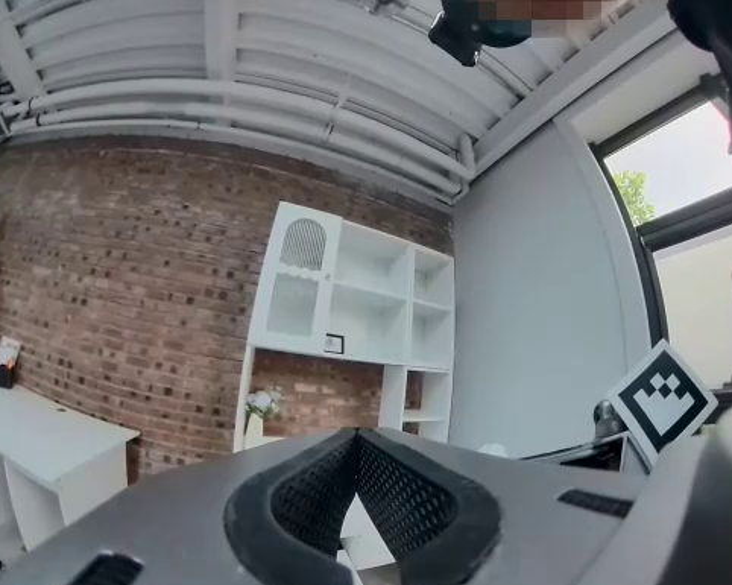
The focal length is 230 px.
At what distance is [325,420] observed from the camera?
1081 mm

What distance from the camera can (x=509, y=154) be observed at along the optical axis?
4.613ft

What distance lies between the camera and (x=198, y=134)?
117.6cm

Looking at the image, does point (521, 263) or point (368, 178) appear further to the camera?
point (368, 178)

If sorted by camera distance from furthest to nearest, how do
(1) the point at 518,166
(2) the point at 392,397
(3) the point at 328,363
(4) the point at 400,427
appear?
(1) the point at 518,166
(3) the point at 328,363
(2) the point at 392,397
(4) the point at 400,427

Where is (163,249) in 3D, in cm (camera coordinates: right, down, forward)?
(-107.1, -25.1, 96.6)

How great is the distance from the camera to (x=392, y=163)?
140.9cm

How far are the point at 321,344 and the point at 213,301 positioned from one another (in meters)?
0.635

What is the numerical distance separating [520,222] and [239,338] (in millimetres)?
1745

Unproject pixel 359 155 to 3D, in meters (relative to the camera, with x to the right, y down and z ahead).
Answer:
(-0.038, -0.920, 1.435)

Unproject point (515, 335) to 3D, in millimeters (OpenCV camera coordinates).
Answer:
(855, 228, 1171)

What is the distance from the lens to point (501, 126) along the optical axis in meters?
1.310

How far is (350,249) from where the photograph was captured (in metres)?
1.293

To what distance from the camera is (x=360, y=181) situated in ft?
5.308

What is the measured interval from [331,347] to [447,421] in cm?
70.2

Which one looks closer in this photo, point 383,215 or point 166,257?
point 166,257

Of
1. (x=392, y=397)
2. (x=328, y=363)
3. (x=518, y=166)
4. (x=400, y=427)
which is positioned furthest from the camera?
(x=518, y=166)

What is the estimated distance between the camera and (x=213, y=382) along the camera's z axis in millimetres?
917

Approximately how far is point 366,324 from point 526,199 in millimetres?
1265

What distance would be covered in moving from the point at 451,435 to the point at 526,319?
906 millimetres

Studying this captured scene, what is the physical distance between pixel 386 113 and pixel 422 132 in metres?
0.320

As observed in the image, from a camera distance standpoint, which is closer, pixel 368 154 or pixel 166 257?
pixel 166 257

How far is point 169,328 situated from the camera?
0.892 meters
